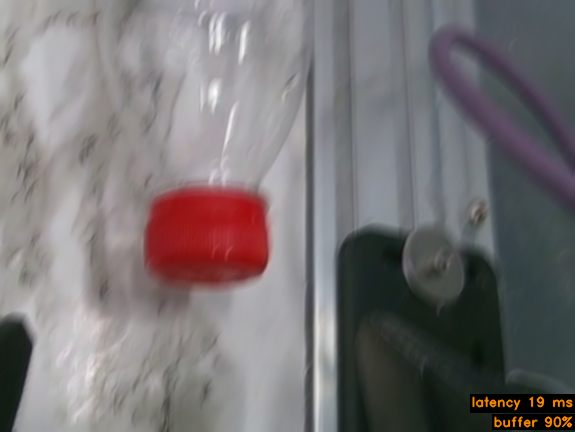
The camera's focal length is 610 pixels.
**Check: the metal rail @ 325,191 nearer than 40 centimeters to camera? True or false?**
True.

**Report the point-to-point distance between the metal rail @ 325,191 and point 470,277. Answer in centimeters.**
Looks like 6.7 centimeters.

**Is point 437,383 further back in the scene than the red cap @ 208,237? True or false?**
False.

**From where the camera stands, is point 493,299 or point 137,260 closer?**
Point 137,260 sits closer.

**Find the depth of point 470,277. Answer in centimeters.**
I'd say 24.2 centimeters.

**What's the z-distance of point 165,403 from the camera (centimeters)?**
Somewhere near 17.1 centimeters.

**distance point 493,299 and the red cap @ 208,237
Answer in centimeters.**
Roughly 14.0 centimeters in a straight line.

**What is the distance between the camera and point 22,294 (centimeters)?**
That's 15.9 centimeters.

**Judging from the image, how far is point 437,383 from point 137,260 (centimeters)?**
I get 10.6 centimeters.

